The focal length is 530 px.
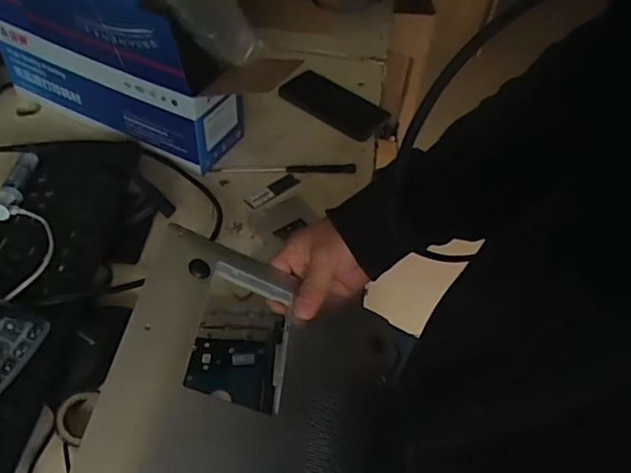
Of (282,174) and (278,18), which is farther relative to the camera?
(278,18)

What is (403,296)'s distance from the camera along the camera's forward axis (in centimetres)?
48.6

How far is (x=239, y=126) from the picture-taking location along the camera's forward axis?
668mm

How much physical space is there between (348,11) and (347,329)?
0.522 m

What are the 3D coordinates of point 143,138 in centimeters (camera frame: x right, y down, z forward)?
(-20.6, -11.7, 63.1)

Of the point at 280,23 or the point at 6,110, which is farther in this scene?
the point at 280,23

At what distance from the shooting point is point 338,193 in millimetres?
659

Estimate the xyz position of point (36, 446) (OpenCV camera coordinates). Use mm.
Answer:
(-229, 173, 433)

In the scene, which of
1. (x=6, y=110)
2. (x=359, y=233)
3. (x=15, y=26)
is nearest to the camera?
(x=359, y=233)

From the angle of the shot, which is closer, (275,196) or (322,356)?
(322,356)

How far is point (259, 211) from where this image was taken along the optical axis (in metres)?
0.626

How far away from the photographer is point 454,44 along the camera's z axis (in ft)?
6.398

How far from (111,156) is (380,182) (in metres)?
0.322

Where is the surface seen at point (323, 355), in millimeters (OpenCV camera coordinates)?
(8, 107, 474)

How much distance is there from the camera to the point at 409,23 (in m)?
1.160

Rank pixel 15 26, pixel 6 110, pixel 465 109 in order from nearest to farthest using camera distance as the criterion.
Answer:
pixel 15 26 < pixel 6 110 < pixel 465 109

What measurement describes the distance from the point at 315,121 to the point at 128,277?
0.333m

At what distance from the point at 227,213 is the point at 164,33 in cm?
21.0

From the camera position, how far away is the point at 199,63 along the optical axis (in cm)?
56.6

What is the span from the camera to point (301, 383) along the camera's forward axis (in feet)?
1.524

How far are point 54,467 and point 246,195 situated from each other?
34.2 centimetres

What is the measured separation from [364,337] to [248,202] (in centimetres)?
23.5

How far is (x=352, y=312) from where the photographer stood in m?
0.489
